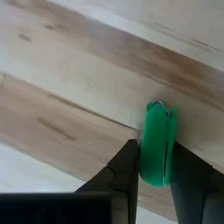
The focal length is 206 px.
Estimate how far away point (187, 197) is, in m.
0.083
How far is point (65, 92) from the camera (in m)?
0.097
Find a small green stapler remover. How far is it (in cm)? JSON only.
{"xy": [156, 149], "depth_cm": 8.9}
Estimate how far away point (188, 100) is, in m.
0.089
